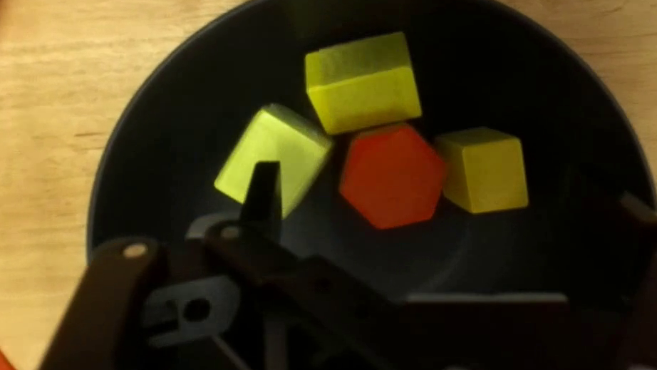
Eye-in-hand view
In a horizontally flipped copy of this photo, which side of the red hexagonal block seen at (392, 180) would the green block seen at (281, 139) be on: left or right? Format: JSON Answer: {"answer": "right"}
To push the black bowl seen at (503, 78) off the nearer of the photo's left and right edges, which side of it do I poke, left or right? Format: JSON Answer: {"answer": "left"}
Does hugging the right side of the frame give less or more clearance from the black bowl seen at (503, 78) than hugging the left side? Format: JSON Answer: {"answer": "less"}
